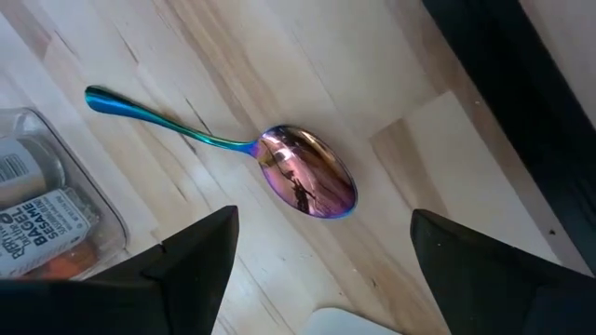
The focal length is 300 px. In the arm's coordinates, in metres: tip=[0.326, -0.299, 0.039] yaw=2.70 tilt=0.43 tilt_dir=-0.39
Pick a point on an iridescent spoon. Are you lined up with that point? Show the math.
Iridescent spoon: pixel (307, 183)
Where the gripper would land: (348, 190)
Error right in the picture ≈ -0.020 m
Error up in the picture ≈ 0.000 m
Picture right, in the arm's axes = (cos(yaw), sin(yaw)) = (cos(2.70), sin(2.70)) = (-0.904, 0.427)
Picture up, in the arm's axes = (-sin(yaw), cos(yaw)) = (-0.427, -0.904)
Move = error right × picture right + error up × picture up = -0.020 × (-0.904, 0.427) + 0.000 × (-0.427, -0.904) = (0.018, -0.009) m
Goal = tip + move = (0.326, -0.299) + (0.018, -0.009) = (0.344, -0.308) m
Distance to move = √(0.018² + (-0.009)²) = 0.02012 m
Lined up (within 0.02 m)? 0.02012 ≥ 0.02, so no
